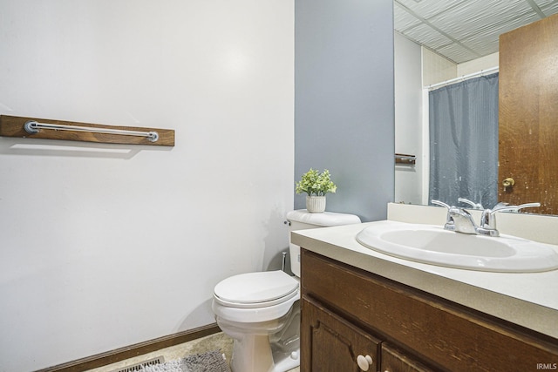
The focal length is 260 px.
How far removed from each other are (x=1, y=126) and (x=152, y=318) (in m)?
1.16

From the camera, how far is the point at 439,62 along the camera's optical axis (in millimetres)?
1039

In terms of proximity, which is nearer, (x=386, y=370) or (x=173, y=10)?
(x=386, y=370)

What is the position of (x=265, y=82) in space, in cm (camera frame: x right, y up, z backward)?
(-9, 72, -176)

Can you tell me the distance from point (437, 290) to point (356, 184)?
94 cm

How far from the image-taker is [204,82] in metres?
1.56

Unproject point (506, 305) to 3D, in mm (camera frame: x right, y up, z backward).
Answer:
(366, -192, -411)

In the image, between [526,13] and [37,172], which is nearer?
[526,13]

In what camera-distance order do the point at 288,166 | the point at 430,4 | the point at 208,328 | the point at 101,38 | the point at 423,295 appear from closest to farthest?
the point at 423,295, the point at 430,4, the point at 101,38, the point at 208,328, the point at 288,166

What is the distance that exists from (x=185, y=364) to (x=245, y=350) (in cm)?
37

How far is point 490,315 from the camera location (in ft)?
1.45

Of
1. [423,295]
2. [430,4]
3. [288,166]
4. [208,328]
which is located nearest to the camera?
[423,295]

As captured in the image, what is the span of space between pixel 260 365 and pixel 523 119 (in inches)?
54.9

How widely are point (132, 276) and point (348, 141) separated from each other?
1402mm

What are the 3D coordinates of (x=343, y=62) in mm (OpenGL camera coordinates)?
(378, 720, -1486)

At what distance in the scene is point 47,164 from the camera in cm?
121

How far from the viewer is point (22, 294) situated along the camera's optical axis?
1169 millimetres

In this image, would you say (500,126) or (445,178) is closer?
(500,126)

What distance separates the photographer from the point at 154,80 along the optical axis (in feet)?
4.70

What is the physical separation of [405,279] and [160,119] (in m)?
1.43

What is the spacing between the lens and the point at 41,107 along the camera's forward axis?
3.93 feet

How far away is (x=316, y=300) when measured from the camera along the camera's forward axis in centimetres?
82

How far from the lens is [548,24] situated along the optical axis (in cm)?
76
